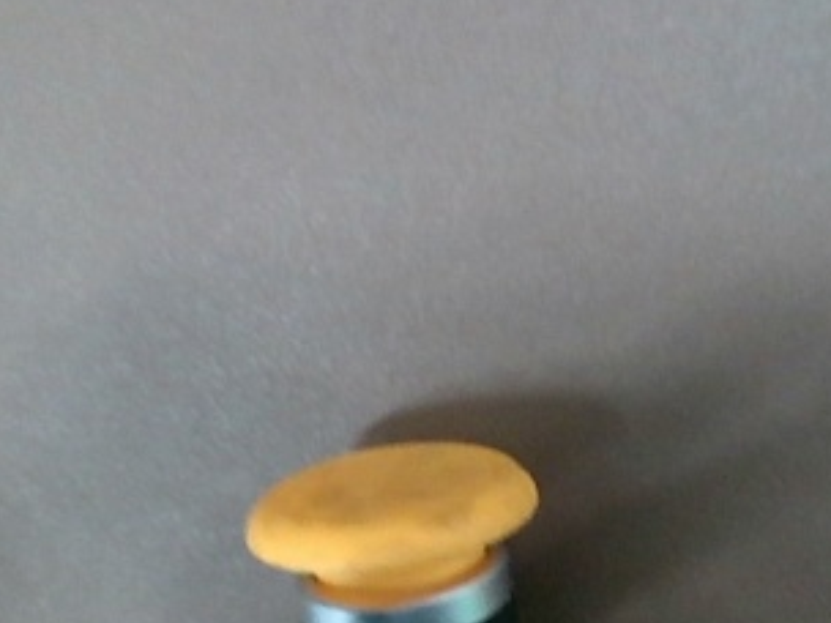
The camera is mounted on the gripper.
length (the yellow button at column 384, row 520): 0.038m
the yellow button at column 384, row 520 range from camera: 0.132m
